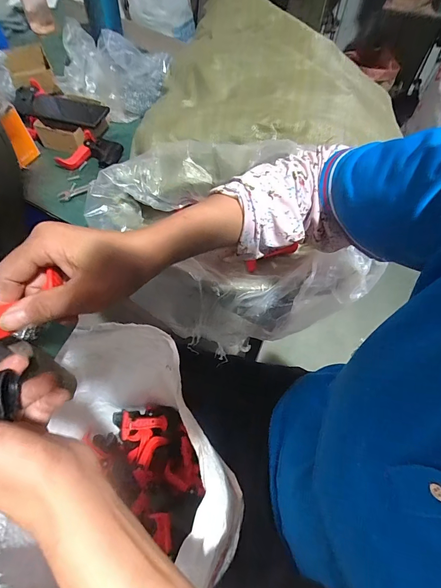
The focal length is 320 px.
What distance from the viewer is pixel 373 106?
0.56 m

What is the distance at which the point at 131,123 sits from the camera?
66.5cm

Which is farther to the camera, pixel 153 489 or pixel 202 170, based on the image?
pixel 153 489

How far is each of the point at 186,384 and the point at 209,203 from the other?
388 millimetres

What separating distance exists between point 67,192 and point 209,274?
309 mm

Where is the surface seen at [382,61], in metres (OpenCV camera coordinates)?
(0.650, -0.932, 1.263)

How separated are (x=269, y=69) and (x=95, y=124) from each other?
0.33m

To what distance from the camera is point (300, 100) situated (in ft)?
1.65

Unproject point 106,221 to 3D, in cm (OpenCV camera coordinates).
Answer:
(-17.5, -11.2, 48.9)

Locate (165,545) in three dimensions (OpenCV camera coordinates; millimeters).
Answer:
(-93, 430, 555)

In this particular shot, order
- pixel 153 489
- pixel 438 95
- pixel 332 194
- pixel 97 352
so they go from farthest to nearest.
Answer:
pixel 438 95 > pixel 153 489 > pixel 97 352 > pixel 332 194

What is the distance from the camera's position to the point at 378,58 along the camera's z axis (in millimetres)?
1246

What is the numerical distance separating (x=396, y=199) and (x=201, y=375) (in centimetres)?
44.2

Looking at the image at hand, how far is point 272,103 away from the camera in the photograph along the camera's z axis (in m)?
0.51

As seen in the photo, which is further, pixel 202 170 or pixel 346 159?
pixel 202 170

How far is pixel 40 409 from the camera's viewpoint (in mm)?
233

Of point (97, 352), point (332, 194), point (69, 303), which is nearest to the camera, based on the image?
point (69, 303)

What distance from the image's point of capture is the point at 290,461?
381 mm

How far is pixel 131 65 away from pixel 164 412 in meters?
0.68

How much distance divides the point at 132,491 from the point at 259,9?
0.88 m

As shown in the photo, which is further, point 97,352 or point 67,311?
point 97,352

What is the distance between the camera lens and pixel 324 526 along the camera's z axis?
0.29m

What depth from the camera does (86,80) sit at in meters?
0.62
